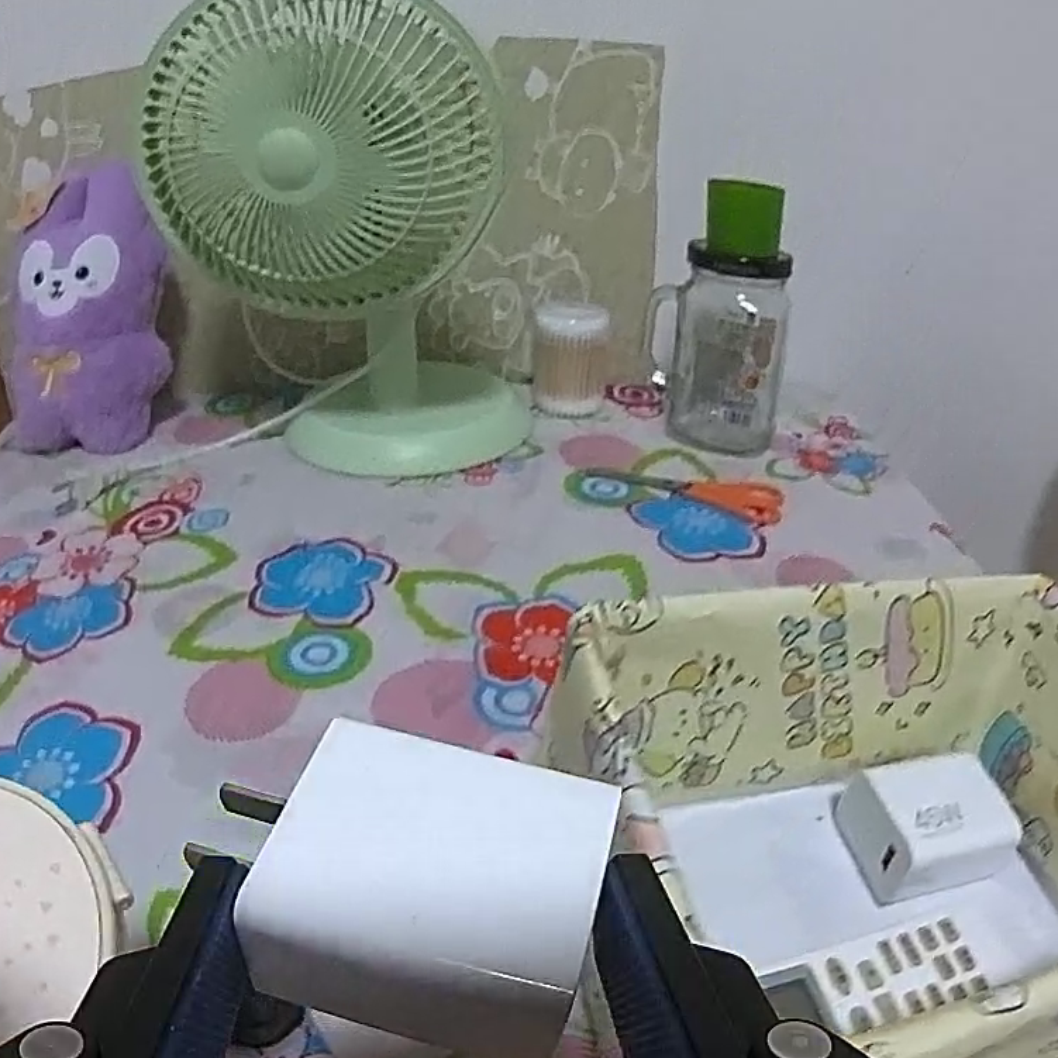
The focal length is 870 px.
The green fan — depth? approximately 37.3 cm
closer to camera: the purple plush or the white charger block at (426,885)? the white charger block
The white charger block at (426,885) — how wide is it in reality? approximately 4.4 cm
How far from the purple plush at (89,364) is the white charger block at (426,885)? approximately 57.3 cm
